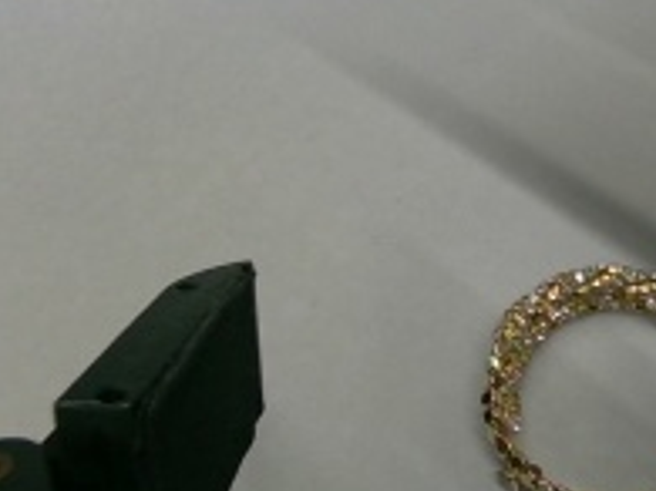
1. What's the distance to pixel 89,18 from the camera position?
Approx. 216 mm
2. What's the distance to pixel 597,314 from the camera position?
Approx. 129 mm
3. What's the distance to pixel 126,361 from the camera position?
Approx. 75 mm
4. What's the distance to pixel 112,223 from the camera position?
Approx. 172 mm
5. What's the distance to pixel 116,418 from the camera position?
Approx. 66 mm
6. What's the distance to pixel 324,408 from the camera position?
Approx. 134 mm
